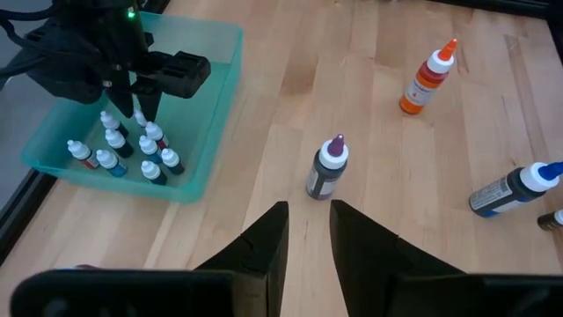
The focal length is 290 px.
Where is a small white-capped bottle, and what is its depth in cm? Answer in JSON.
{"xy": [171, 158], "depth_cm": 33.2}
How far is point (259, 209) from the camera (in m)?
0.347
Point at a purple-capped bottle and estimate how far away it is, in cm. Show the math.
Pixel: (331, 157)
Edge pixels: (314, 159), (341, 173)
Apparent span = √((341 − 314)² + (173 − 159)²) = 30 px
Real span ≈ 3.1 cm
Depth = focal length × real span / apparent span = 290 × 3.1 / 30 = 30.0 cm
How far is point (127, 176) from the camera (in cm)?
35.7
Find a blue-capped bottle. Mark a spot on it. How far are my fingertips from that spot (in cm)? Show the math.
Where the fingertips would meet: at (310, 211), depth ≈ 11.0 cm
Blue-capped bottle: at (522, 186), depth ≈ 29.4 cm
Forward = object depth − fingertip depth = 29.4 − 11.0 = 18.4 cm
Right of the fingertips ≈ 24.0 cm
Down from the fingertips ≈ 0.7 cm
Total distance = √(forward² + right² + down²) = √(18.4² + 24.0² + 0.7²) = 30.2 cm
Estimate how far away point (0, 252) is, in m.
0.301
